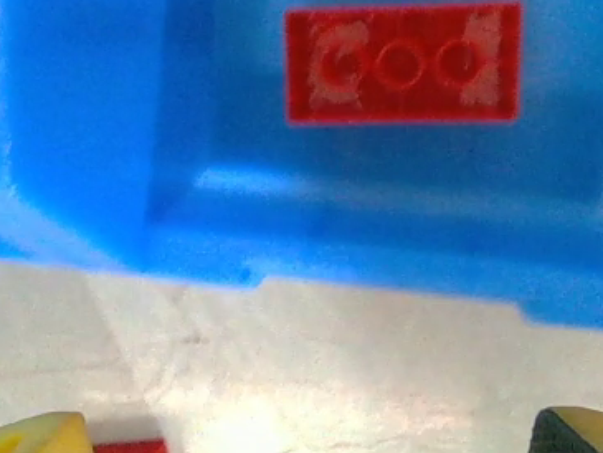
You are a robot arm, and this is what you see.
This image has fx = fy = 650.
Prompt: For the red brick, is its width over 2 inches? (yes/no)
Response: no

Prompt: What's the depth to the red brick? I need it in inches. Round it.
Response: 7

